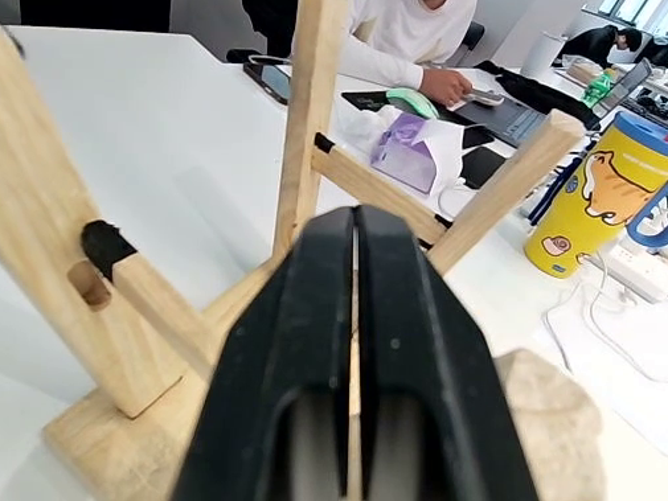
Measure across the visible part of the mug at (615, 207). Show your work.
Physical size ~ 13.8 cm
Edges: (573, 174), (665, 245)
Size in the image = sqrt((665 - 573)**2 + (245 - 174)**2) = 116 px
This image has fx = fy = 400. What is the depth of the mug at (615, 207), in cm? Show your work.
Depth = focal length * physical size / size in the image = 400 * 13.8 / 116 = 47.6 cm
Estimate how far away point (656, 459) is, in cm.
35.4
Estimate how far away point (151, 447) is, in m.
0.225
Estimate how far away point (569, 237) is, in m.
0.495
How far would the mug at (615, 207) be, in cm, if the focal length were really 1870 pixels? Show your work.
Depth = focal length * physical size / size in the image = 1870 * 13.8 / 116 = 222.5 cm
